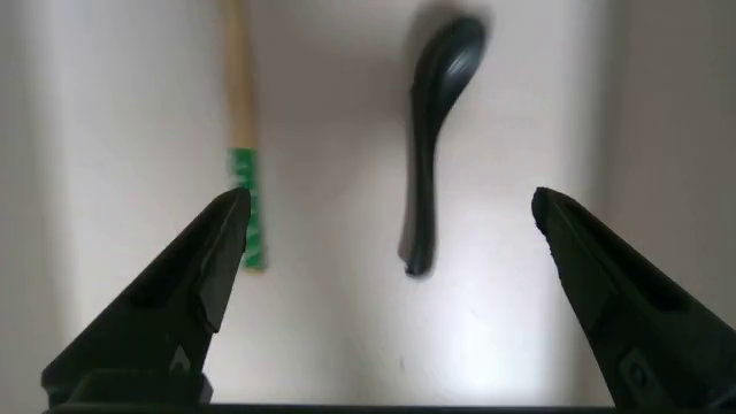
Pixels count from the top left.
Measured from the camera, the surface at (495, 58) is 216 mm away.
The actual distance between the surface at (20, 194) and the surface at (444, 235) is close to 243 mm.
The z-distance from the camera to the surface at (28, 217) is 209 mm.
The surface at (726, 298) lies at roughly 151 mm from the camera.
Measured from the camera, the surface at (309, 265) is 244 mm away.
